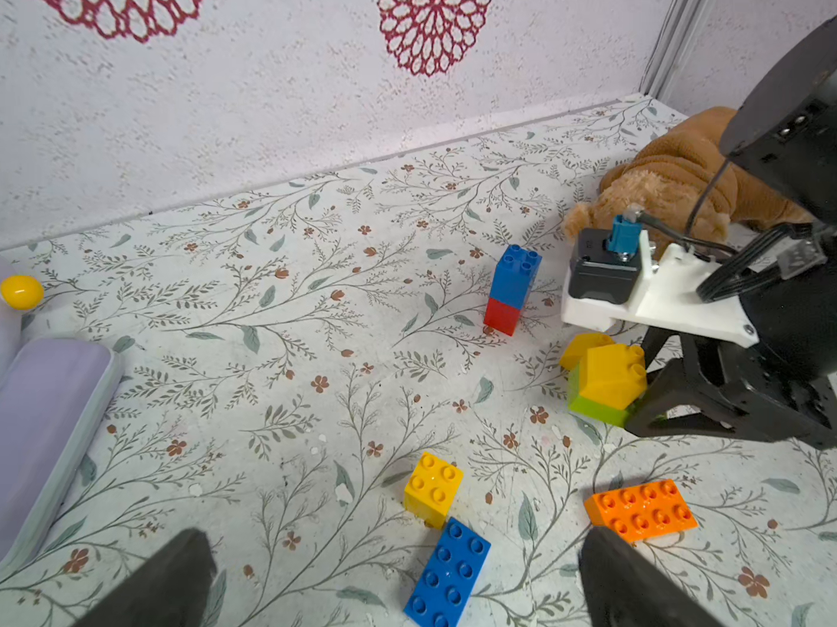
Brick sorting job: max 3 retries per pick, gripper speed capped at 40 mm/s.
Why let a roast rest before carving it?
Resting helps the meat hold on to its juices when you cut it.
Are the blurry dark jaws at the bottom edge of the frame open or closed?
They're open, with a wide gap between them.
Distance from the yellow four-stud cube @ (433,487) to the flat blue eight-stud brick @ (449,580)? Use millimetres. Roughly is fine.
53
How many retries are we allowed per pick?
Up to 3 retries per pick.
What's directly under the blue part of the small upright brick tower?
A red brick is directly under it.
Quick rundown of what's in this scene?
Colorful toy building bricks are scattered on a surface with a floral print, in front of a textured white wall with red lacy decorations. A black and white gripper with cables reaches in from the right, near a fuzzy brown item. A pale lavender object is at the left edge.
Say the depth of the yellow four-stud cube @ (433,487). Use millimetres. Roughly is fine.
270
